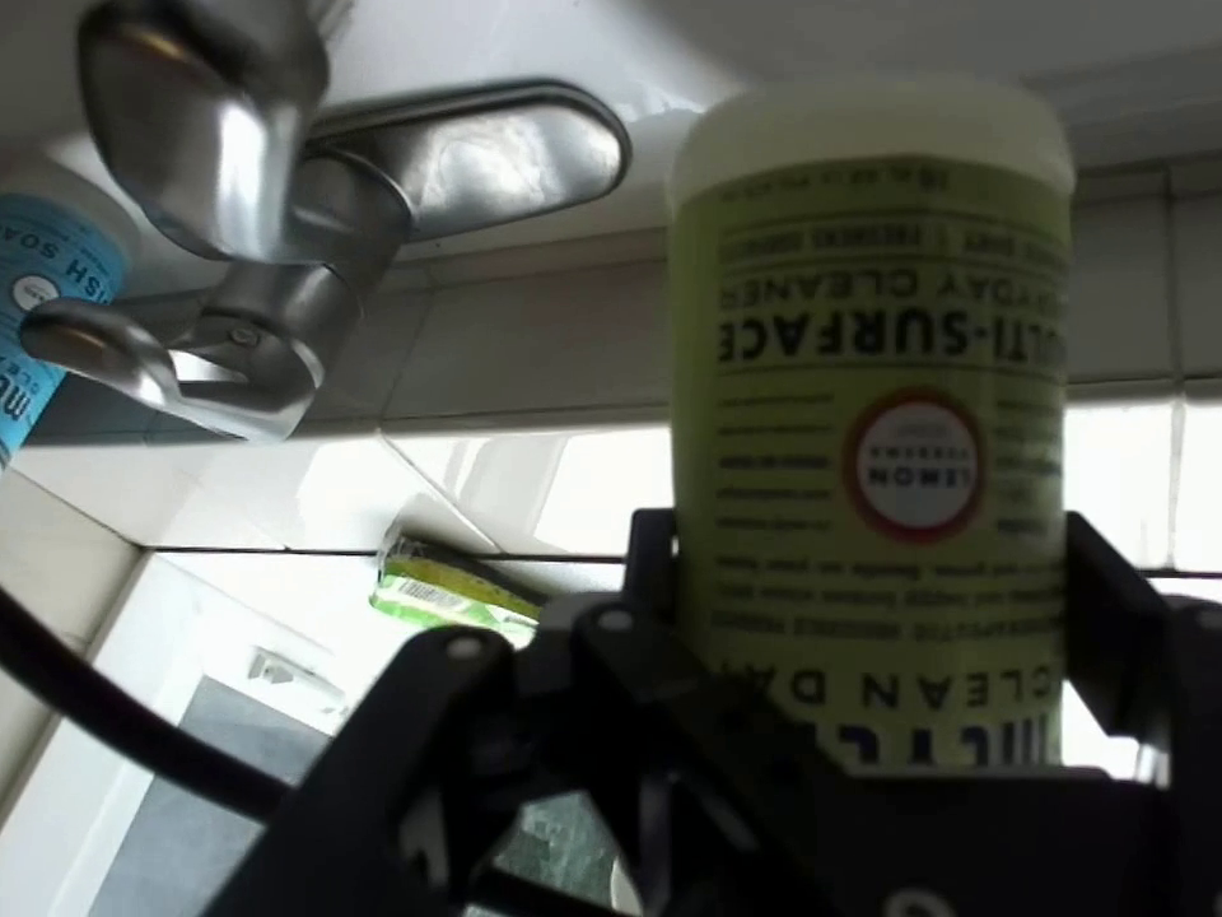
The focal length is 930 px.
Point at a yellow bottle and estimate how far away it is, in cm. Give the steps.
Location: (877, 369)
Edges: (671, 425), (1062, 425)
Size in pixels = 1062 - 671 = 391 px
Real size ≈ 5.9 cm
Depth = focal length · real size / size in pixels = 930 · 5.9 / 391 = 14.0 cm
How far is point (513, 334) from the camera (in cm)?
40.8
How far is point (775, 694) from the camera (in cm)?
13.0
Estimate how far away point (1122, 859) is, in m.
0.085
